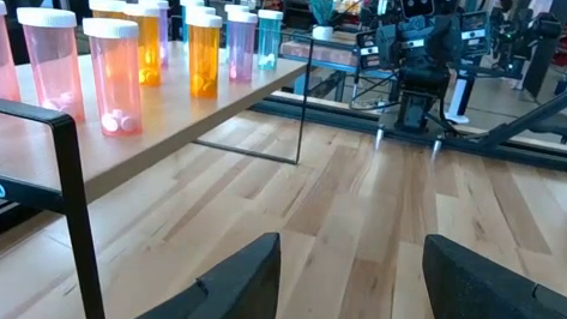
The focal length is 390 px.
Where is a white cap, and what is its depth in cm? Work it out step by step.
Location: (103, 28)
Opposite edges: (83, 28), (138, 28)
Span in pixels = 138 - 83 = 55 px
True span ≈ 2.9 cm
Distance = focal length * true span / span in pixels = 390 * 2.9 / 55 = 20.6 cm
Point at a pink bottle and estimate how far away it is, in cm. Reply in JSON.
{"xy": [48, 24], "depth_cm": 20.0}
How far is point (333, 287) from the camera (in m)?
0.35
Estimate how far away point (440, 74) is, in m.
0.68
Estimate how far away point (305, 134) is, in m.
0.69
